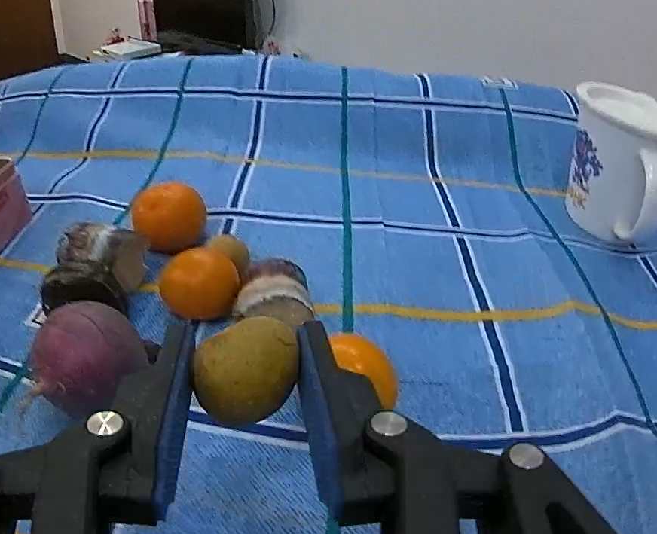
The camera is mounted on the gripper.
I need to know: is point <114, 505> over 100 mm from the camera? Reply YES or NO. NO
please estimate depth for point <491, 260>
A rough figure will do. It's roughly 279 mm from the lens.
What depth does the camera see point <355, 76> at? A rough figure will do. About 407 mm.
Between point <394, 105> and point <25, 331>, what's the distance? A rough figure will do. The distance is about 338 mm.
